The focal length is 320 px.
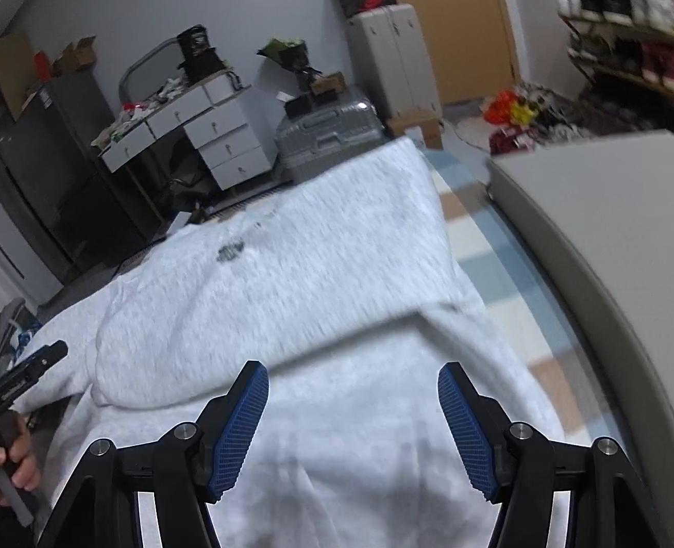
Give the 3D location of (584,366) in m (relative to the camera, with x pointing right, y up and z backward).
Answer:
(0.185, -0.068, -0.178)

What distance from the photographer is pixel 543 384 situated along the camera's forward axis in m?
0.18

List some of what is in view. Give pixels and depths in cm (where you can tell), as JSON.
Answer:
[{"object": "grey padded headboard", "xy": [628, 256]}, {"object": "small dark logo", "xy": [231, 252], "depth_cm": 35.9}]

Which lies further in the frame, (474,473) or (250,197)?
(250,197)

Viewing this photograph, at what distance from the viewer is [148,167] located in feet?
5.93

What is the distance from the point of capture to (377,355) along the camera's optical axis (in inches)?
9.85

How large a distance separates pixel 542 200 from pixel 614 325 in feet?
0.45

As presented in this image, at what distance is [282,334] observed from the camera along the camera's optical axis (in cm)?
27.0

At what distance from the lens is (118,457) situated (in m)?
0.07

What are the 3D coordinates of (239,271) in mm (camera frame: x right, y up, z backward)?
(-107, 3, -336)

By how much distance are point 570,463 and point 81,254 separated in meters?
2.98

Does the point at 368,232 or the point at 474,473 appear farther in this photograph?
the point at 368,232

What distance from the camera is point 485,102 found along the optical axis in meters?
1.73

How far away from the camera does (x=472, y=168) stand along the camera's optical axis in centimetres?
119.2

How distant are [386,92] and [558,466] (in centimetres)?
163.9

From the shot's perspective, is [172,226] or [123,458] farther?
[172,226]

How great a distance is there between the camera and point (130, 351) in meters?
0.32

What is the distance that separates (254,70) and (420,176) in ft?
6.12
